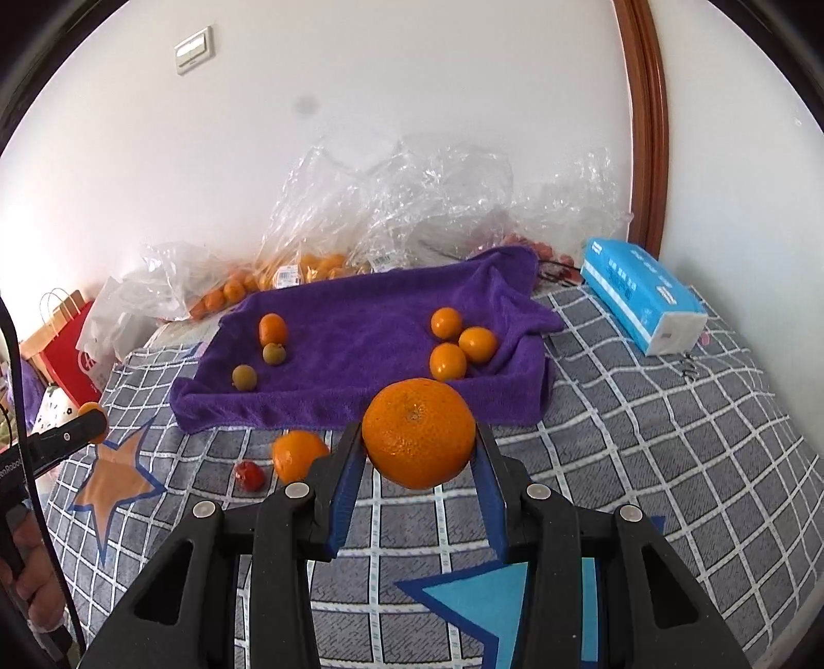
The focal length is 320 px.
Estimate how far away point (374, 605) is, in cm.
13.4
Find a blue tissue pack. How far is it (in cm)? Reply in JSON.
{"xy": [665, 319], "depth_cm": 22.4}
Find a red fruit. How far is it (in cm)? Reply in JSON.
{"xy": [250, 477], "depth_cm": 20.3}
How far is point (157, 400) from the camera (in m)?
0.30
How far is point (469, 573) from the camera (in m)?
0.15
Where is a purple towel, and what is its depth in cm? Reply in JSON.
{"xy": [361, 335], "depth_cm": 33.9}
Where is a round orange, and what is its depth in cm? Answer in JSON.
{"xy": [418, 426], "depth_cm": 10.1}
